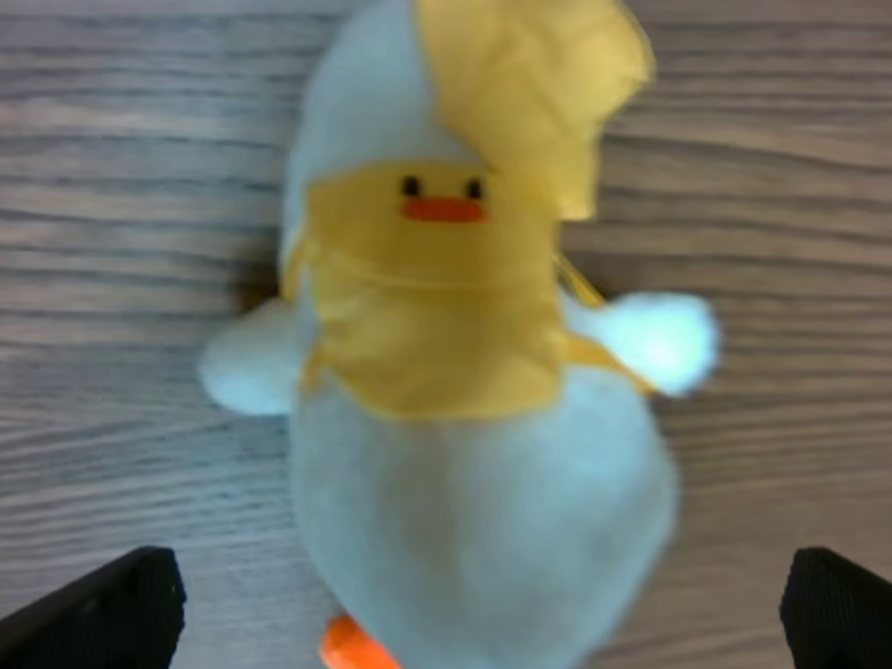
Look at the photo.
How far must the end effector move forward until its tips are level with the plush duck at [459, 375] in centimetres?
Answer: 1.5 centimeters.
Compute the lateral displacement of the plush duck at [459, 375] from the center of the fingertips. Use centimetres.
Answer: Left 0.2 centimeters.
